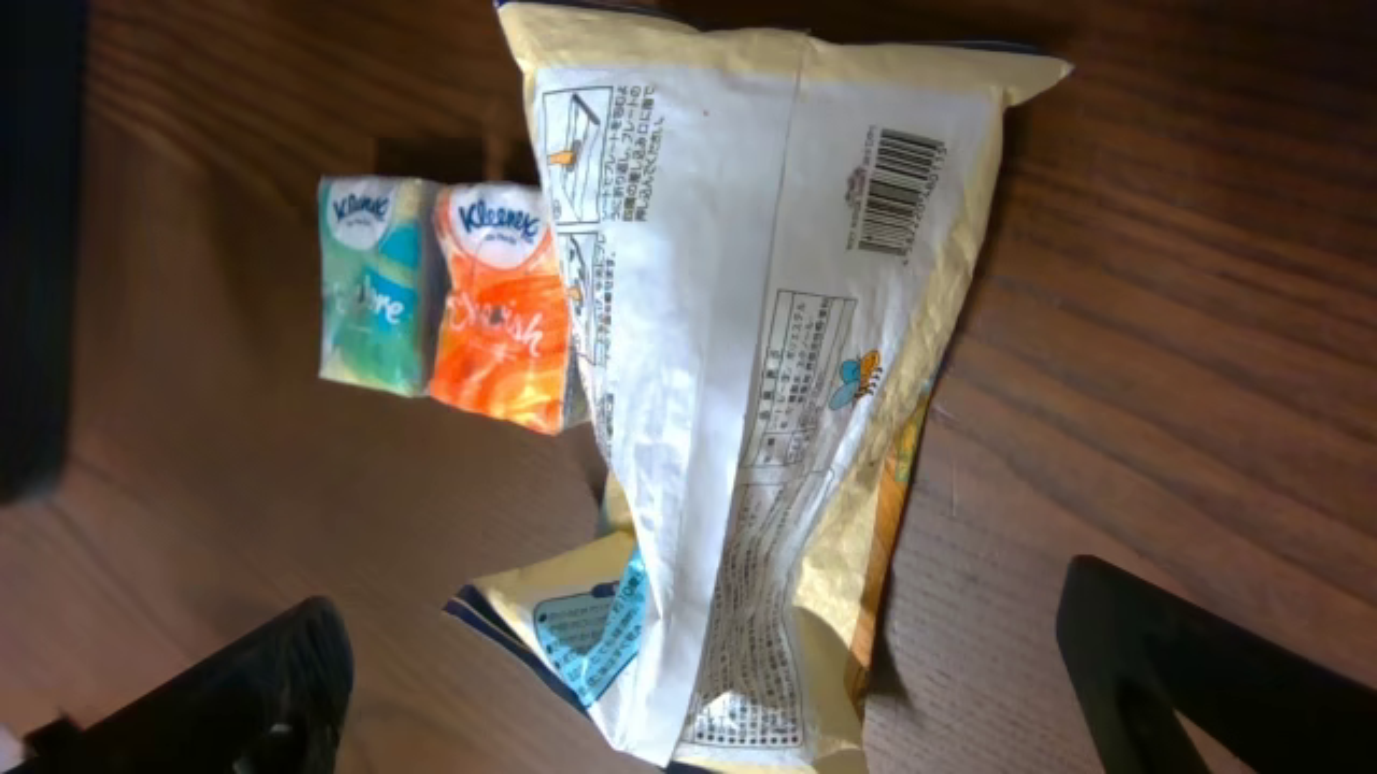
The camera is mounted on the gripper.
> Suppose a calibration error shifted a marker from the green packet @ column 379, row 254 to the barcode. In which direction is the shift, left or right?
Right
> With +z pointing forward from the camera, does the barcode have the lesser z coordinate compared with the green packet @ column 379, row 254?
Yes
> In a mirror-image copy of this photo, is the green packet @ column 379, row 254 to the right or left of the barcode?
Right
